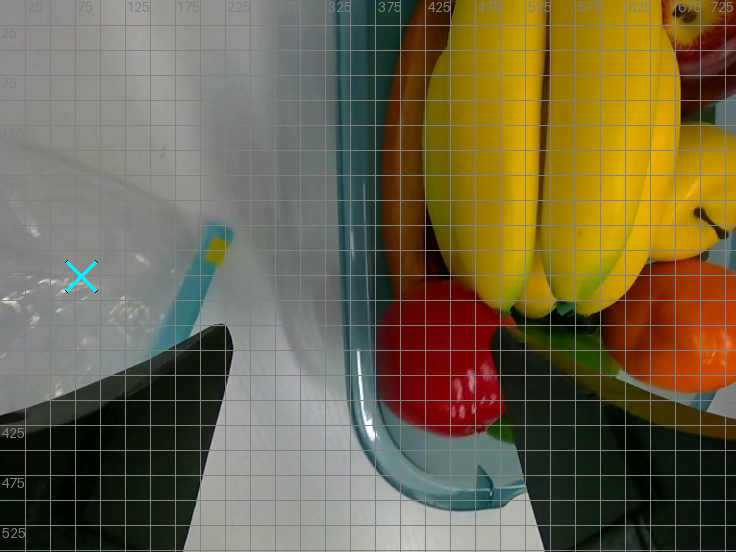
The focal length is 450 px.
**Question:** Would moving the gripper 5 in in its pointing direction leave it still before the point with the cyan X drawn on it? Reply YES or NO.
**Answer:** NO

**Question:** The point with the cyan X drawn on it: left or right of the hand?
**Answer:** Left.

